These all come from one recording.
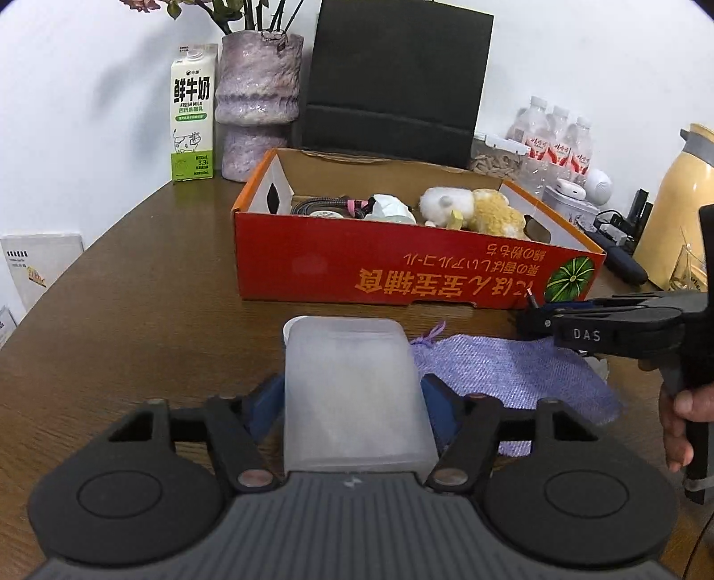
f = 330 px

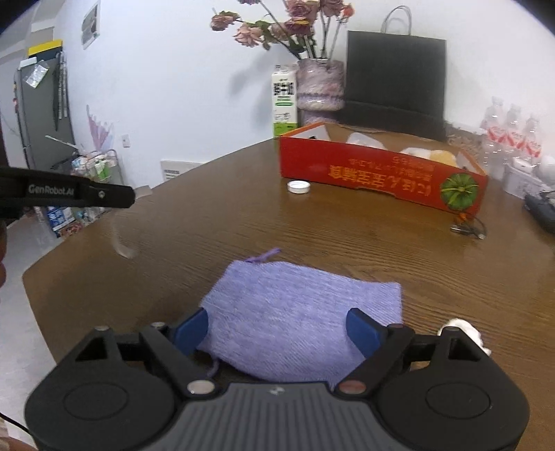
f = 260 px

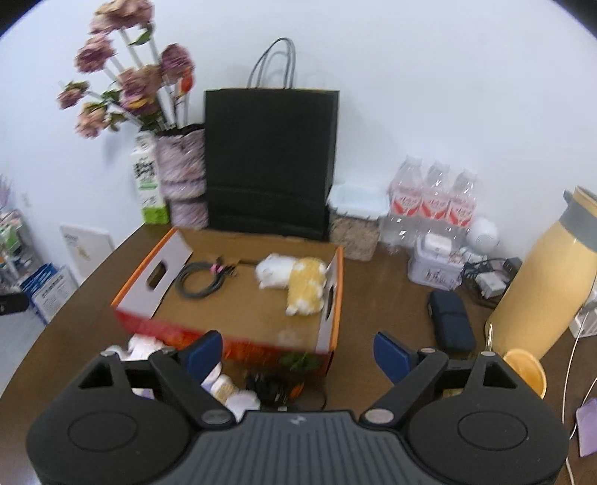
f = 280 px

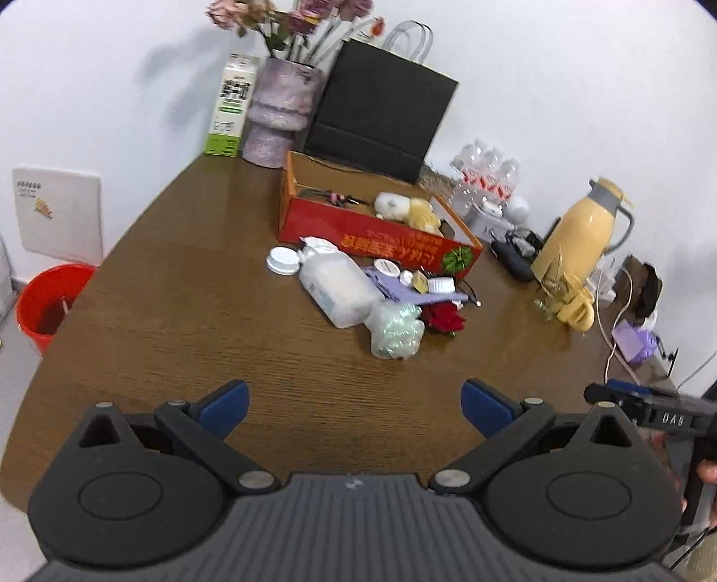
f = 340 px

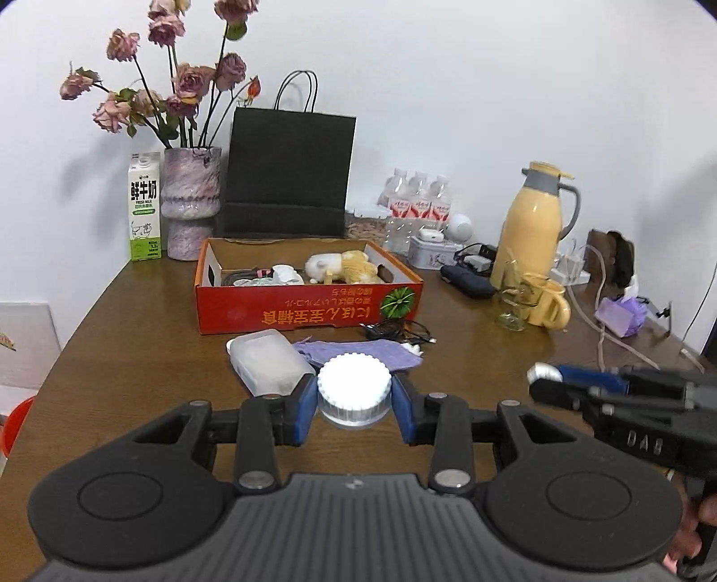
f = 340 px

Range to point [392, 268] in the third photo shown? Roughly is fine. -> About 22 inches from the camera.
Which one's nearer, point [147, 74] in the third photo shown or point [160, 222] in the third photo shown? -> Point [147, 74] in the third photo shown is the nearer one.
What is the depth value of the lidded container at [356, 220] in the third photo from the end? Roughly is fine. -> Roughly 20 inches from the viewpoint.
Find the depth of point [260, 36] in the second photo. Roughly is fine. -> Depth: 19 inches.
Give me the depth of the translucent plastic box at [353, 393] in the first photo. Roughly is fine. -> 5 inches.
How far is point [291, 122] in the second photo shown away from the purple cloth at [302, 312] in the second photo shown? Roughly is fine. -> The distance is about 25 inches.
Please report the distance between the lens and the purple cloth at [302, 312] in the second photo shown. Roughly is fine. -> Around 7 inches.
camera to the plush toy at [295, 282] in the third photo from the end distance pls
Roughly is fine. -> Roughly 17 inches.
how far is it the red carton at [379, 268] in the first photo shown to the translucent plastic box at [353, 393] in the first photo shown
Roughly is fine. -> Straight line: 5 inches.
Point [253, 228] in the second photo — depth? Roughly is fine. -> That's 11 inches.
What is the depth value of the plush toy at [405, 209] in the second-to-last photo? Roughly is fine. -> The plush toy at [405, 209] in the second-to-last photo sits about 24 inches away.
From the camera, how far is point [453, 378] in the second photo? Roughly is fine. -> It's 2 inches away.
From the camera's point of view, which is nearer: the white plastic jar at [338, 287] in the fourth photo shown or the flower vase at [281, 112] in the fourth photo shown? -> I'd say the white plastic jar.
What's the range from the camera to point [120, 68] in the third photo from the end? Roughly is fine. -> Depth: 19 inches.
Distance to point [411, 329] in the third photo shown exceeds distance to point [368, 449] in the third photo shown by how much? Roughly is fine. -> Point [411, 329] in the third photo shown sits 15 inches further back.
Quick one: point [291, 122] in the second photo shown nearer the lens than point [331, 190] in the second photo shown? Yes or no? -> No.
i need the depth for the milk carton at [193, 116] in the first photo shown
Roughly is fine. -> Maybe 16 inches.
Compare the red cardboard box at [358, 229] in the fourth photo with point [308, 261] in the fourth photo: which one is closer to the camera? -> Point [308, 261] in the fourth photo, it seems.
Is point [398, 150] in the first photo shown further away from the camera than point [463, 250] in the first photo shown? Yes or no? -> Yes.
